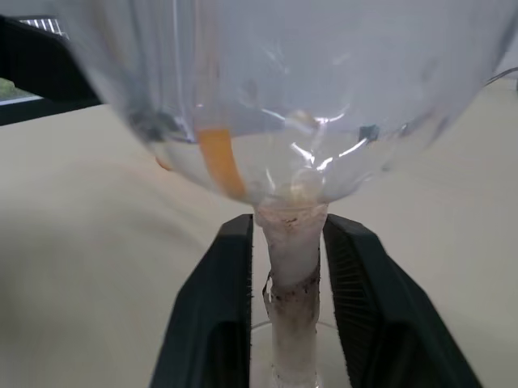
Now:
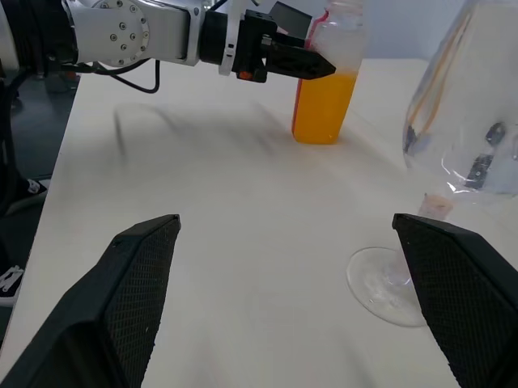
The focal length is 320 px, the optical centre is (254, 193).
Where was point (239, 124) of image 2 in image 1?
[100, 169]
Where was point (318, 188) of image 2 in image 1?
[203, 212]
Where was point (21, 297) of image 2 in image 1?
out of view
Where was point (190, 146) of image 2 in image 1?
[21, 215]
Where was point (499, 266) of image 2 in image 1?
on the gripper
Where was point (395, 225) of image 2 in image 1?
on the gripper
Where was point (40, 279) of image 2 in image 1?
out of view
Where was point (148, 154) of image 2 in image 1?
out of view
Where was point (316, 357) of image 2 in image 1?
out of view
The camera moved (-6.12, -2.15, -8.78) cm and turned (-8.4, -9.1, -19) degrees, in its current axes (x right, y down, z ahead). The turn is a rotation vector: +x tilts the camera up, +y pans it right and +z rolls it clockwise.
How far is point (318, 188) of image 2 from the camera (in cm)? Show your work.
Match in image 1: (203, 212)
Lens distortion: small
Without the rotation = (203, 212) rotated by (8.4, 9.1, 19) degrees = (258, 157)
Disparity in x = 258 - 318 = -60 px
Pixels from centre = 258 - 254 = 4 px
Depth = (focal length × move right - pixels from centre × move ahead) / disparity = (320 × (-6.12) - 4 × (-8.78)) / (-60) = (-1958.4 - (-35.12)) / (-60) = -1923.28 / (-60) = 32.1 cm
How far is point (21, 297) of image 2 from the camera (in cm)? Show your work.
Match in image 1: out of view, so can't triangulate
Depth by eye ≈ 19.8 cm
